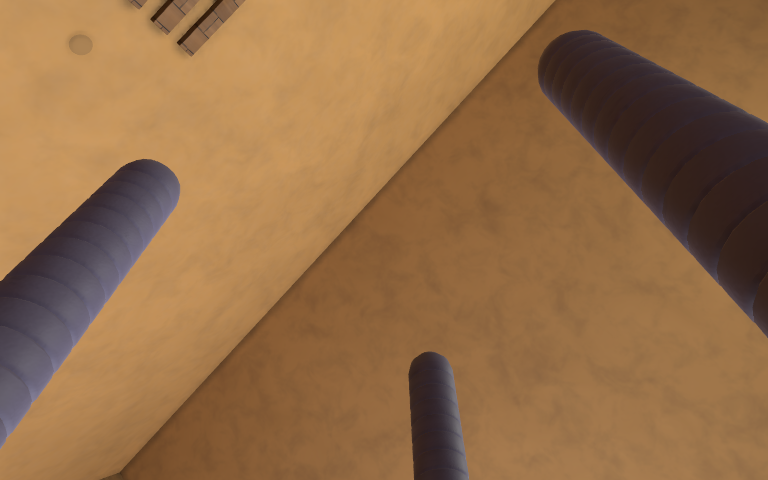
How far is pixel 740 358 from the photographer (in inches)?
84.77

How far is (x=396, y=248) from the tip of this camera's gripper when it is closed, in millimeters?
2554

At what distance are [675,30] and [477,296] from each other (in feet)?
6.133

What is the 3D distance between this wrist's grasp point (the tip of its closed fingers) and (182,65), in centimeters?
134.7

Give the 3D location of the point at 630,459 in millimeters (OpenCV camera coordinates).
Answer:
(1194, 1063, 2183)

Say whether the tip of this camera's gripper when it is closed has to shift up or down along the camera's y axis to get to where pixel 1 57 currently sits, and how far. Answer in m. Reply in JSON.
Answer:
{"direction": "up", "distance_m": 0.380}

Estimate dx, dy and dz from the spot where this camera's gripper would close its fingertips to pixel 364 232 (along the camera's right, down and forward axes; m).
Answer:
(-0.119, -0.040, 2.625)

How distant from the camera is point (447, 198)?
2676mm

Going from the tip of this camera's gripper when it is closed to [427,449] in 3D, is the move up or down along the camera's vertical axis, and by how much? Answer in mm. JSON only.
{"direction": "down", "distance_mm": 71}

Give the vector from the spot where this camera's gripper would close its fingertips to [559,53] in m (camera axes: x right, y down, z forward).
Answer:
(0.039, -0.034, -0.043)

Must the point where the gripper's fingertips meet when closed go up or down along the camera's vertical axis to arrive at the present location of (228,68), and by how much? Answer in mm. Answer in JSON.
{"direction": "up", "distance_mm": 520}

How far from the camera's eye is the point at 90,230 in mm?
95

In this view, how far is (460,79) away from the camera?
2.562 meters

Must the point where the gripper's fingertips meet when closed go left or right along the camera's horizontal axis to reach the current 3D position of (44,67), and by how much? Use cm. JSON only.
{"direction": "left", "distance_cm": 77.0}

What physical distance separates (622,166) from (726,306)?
8.920ft

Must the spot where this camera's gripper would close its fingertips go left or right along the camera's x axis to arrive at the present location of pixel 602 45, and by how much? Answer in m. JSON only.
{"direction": "right", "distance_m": 0.044}

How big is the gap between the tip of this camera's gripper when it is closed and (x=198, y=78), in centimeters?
139.1

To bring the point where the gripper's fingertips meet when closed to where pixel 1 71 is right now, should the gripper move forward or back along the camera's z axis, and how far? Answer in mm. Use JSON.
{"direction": "forward", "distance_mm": 828}

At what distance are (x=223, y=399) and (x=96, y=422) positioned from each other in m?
0.699

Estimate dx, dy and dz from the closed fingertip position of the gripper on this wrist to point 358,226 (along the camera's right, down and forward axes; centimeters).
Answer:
(-15.7, -7.7, 264.3)
